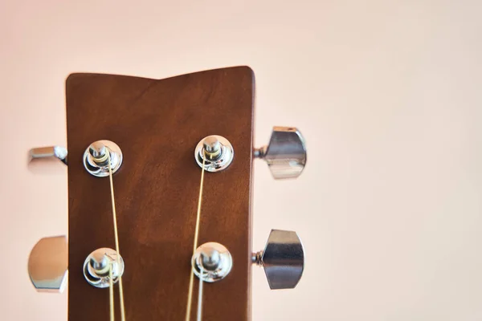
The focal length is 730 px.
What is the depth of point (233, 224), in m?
0.286
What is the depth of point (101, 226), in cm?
29.0
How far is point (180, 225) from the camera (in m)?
0.289
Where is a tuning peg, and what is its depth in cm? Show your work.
Pixel: (282, 259)
Opposite edges: (280, 229), (282, 288)
Size in the image = sqrt((282 - 280)^2 + (288 - 229)^2) = 59 px
True size: about 2.3 cm
Depth = focal length * true size / size in the image = 730 * 2.3 / 59 = 28.5 cm
